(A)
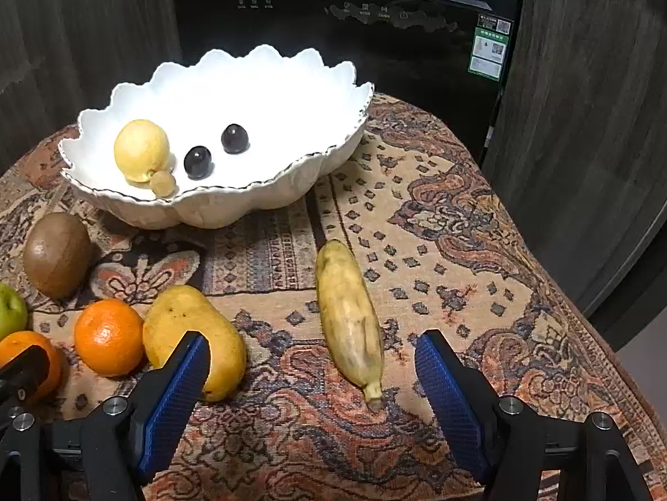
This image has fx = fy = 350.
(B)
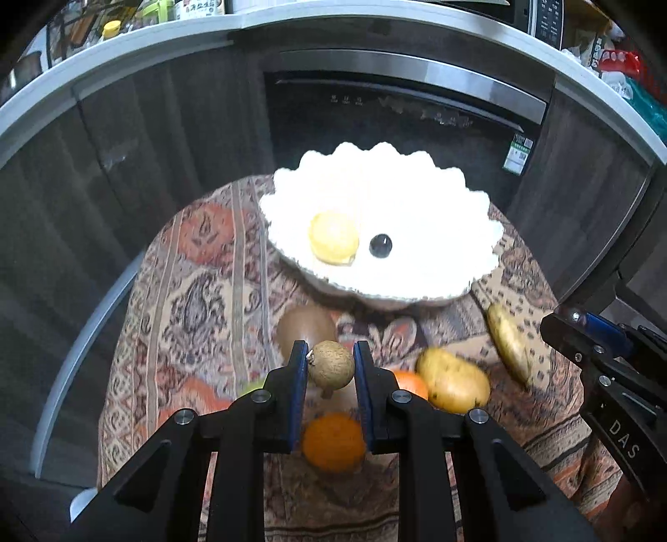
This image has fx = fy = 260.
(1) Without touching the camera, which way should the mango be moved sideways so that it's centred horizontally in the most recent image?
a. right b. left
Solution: b
